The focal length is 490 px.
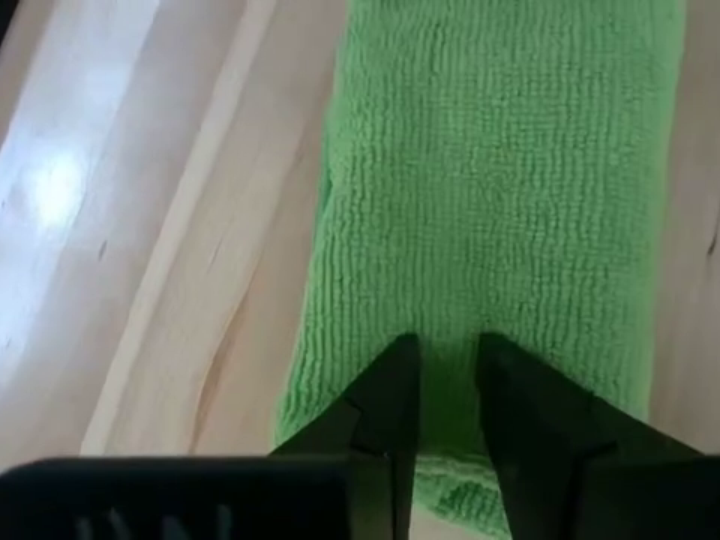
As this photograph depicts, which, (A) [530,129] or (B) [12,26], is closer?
(A) [530,129]

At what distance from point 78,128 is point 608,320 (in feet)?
0.694

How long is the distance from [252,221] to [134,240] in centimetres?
5.1

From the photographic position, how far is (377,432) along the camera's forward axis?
2.44 inches

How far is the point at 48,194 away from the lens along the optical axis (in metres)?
0.206

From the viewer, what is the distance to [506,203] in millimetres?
106

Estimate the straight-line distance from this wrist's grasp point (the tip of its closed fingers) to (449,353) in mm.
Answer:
5

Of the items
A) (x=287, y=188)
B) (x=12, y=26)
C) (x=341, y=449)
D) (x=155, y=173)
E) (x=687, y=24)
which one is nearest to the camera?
(x=341, y=449)

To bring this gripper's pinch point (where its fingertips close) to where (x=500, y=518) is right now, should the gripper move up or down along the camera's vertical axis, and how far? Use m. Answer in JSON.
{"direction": "down", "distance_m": 0.033}

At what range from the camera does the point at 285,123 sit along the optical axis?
0.165 metres

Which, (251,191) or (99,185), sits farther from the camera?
(99,185)

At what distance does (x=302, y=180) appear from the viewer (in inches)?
6.19

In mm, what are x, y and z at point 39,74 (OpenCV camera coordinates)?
(-142, -87, 226)

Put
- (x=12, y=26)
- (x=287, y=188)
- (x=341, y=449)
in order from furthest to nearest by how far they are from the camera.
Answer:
1. (x=12, y=26)
2. (x=287, y=188)
3. (x=341, y=449)

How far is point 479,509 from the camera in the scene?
0.332 feet

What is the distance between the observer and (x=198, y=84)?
0.606ft

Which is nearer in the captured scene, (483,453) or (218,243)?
(483,453)

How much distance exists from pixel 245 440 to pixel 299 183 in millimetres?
80

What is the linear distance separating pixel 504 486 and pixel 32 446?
176 millimetres

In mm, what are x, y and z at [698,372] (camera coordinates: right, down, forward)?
(76, 23, 103)

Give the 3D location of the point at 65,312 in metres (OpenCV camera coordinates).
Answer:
(-0.110, 0.016, 0.189)

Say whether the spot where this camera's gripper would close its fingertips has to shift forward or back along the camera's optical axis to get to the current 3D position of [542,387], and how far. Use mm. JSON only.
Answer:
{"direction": "back", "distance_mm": 35}

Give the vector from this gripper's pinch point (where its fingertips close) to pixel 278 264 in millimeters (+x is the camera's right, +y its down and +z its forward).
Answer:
(-44, -22, 46)

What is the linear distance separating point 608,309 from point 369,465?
0.244 ft

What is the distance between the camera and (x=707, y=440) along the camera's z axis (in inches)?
3.94

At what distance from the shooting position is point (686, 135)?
4.49 inches
